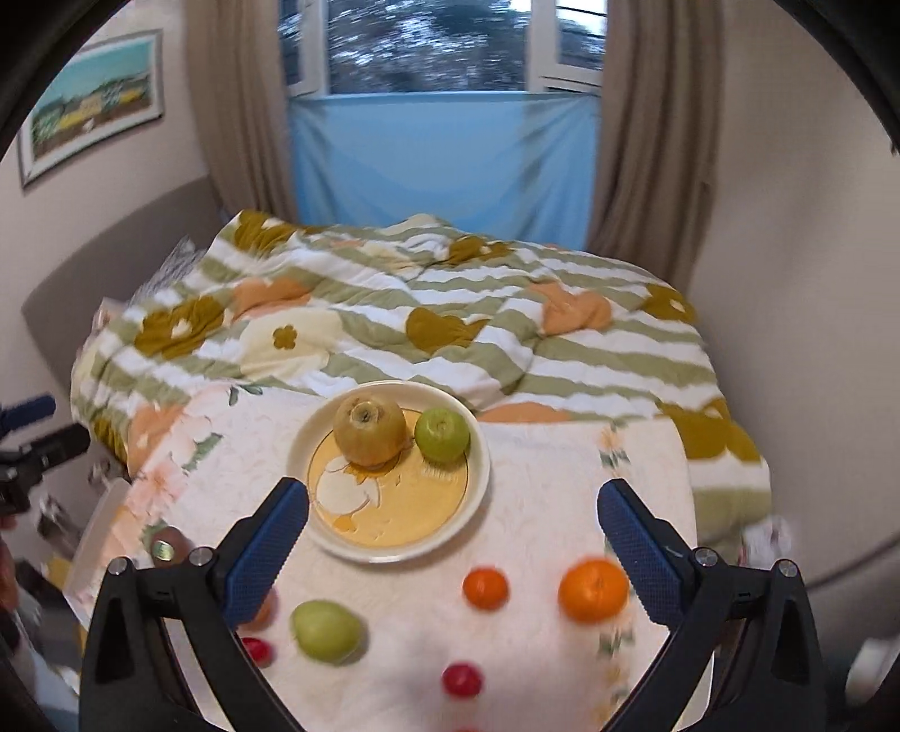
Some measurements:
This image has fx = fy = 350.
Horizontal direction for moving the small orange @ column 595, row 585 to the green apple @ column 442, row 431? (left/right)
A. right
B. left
B. left
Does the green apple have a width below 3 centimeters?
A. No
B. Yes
A. No
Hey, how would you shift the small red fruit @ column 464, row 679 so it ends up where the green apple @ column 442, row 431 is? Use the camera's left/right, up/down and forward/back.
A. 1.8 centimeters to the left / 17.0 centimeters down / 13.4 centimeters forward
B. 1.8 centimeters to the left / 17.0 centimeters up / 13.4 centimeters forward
B. 1.8 centimeters to the left / 17.0 centimeters up / 13.4 centimeters forward
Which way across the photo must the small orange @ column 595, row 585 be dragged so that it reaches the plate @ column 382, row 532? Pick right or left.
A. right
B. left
B. left
